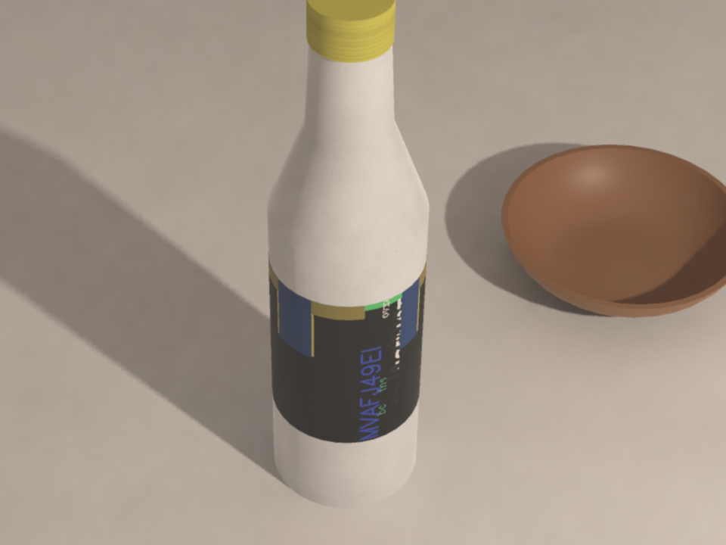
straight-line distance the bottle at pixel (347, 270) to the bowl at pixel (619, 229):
250 mm.
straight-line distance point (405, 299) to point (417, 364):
47 mm.
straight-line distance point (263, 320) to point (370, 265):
178 mm.
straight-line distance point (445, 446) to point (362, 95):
204 mm.
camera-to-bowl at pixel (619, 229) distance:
852 mm.
